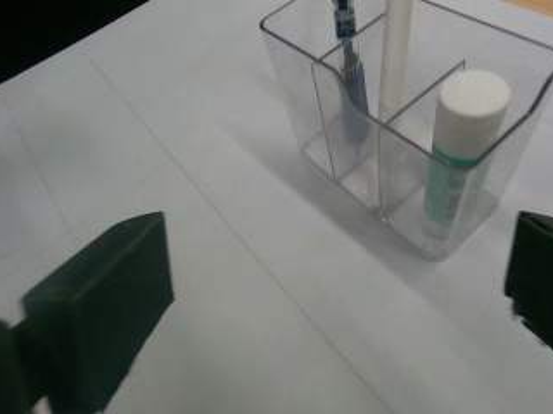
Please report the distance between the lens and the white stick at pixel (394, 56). approximately 184 mm
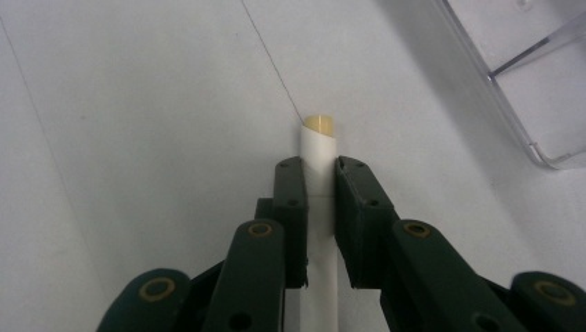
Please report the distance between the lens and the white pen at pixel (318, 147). approximately 90 mm
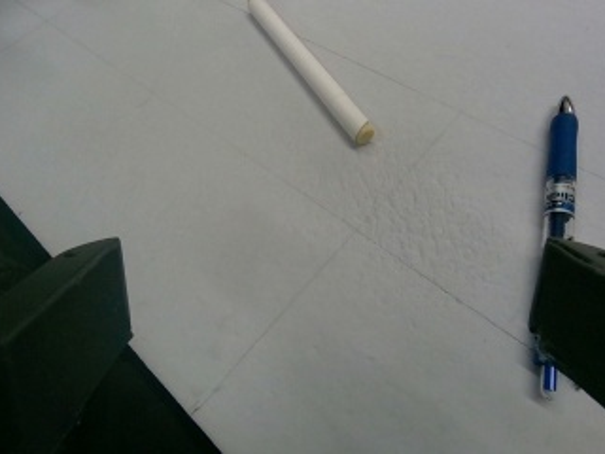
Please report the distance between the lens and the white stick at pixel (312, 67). approximately 245 mm
